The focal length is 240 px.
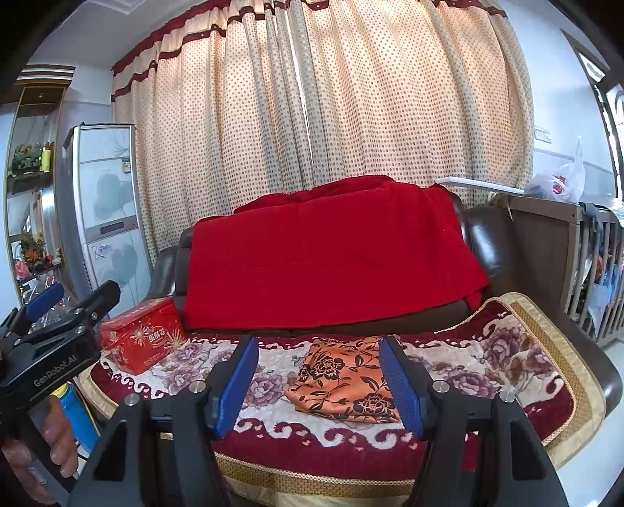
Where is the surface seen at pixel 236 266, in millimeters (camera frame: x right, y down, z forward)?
(-322, -37, 957)

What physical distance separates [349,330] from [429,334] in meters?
0.263

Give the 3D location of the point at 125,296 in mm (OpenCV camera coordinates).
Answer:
(-1146, 125, 1135)

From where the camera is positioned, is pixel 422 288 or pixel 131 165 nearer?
pixel 422 288

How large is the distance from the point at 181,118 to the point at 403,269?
1430 mm

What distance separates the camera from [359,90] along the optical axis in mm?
879

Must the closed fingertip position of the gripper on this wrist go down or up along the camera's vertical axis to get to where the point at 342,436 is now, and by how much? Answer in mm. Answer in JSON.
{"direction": "down", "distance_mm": 272}

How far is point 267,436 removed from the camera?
40.8 cm

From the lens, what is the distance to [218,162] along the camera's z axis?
1.138m

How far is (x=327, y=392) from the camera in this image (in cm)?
45.0

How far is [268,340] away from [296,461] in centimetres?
48.8

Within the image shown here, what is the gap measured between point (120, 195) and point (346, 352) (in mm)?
1523

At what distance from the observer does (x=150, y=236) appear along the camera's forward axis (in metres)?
1.307

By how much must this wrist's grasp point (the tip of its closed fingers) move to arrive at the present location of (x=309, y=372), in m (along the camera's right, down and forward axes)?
(-0.014, 0.182, 0.388)

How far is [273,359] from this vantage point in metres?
0.681

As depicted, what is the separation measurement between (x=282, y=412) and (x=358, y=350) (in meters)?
0.233

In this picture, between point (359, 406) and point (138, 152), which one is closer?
point (359, 406)

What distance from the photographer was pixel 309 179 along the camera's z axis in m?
1.058

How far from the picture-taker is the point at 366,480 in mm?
302

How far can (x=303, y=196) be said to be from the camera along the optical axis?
1.039 meters

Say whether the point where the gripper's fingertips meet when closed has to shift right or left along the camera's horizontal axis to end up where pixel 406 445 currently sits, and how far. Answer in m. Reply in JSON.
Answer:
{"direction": "right", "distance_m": 0.165}

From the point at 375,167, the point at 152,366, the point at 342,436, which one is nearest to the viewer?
the point at 342,436

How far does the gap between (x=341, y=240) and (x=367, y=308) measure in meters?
0.251

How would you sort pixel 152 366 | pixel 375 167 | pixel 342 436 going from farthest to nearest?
pixel 375 167
pixel 152 366
pixel 342 436

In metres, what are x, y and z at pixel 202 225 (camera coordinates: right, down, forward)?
(-0.553, -0.246, 1.086)

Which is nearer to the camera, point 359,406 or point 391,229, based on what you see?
point 359,406

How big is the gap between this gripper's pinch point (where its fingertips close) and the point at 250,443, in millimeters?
427
